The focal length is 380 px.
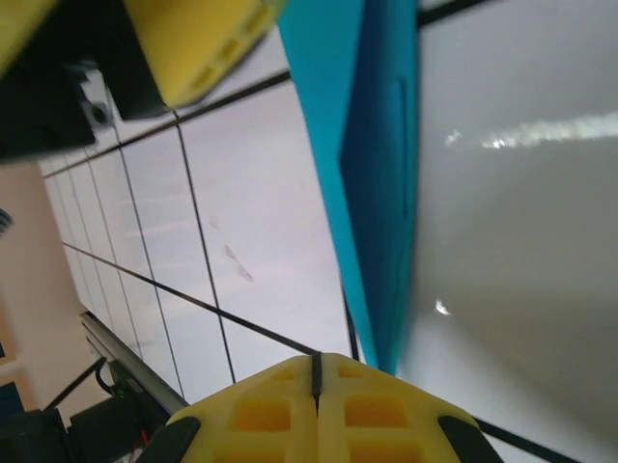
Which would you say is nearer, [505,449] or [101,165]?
[505,449]

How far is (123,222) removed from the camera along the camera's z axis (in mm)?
304

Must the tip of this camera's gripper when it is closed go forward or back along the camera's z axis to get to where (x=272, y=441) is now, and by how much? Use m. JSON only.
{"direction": "back", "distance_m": 0.036}

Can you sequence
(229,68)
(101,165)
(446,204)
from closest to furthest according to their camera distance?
(446,204), (229,68), (101,165)

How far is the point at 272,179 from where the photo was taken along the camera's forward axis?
140 mm

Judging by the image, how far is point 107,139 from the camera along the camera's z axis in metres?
0.28

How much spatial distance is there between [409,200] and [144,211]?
210 millimetres

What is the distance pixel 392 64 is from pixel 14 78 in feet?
0.29

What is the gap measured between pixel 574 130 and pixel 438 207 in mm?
32

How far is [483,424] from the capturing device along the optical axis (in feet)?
0.32

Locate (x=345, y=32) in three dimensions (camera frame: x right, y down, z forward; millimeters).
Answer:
(9, -51, 94)

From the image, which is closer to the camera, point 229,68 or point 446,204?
point 446,204

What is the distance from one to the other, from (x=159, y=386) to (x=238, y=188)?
0.895ft

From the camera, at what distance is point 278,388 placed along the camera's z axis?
73mm

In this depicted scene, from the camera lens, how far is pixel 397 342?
111mm

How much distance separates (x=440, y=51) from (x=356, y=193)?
0.04 meters

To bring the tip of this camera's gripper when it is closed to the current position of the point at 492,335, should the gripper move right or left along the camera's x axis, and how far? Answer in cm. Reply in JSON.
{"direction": "right", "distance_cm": 4.2}

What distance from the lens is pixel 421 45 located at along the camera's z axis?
0.09m

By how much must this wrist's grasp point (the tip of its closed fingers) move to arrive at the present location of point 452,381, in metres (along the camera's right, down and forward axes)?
(0.037, 0.005, 0.009)

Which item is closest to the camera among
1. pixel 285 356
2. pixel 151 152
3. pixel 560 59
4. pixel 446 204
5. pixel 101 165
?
pixel 560 59

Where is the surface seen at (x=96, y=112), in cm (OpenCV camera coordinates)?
(-7.1, -4.1, 12.7)

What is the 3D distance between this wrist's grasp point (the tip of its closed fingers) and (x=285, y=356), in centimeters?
7.5

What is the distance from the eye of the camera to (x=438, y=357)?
104 millimetres

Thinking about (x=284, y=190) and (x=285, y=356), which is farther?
(x=285, y=356)

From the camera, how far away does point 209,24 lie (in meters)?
0.10

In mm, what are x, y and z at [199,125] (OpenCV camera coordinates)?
(-49, -49, 170)

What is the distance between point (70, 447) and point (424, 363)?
400mm
